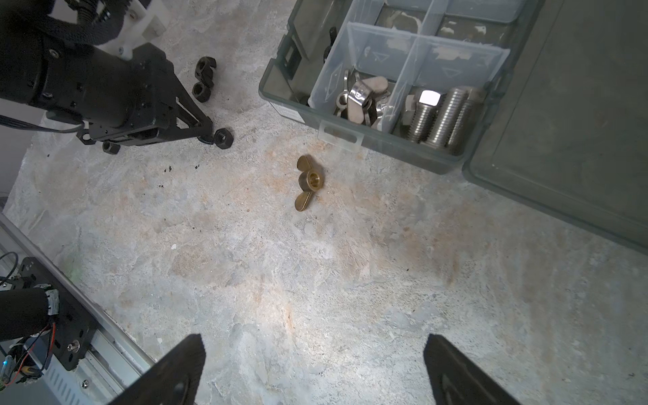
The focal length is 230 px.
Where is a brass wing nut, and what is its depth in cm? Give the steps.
Location: (311, 179)
Edge pixels: (298, 183), (323, 184)
Size in pixels = √((323 − 298)² + (184 − 183)²) = 25 px
Actual size ≈ 2.6 cm
Distance = focal length × actual size ÷ size in pixels = 230 × 2.6 ÷ 25 = 23.9 cm
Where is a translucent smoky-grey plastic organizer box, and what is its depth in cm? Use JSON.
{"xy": [437, 45], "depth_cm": 17.9}
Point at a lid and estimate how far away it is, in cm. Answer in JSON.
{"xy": [561, 154], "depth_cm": 19.0}
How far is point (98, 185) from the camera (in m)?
0.369
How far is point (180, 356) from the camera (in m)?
0.079
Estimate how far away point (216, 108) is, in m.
0.312
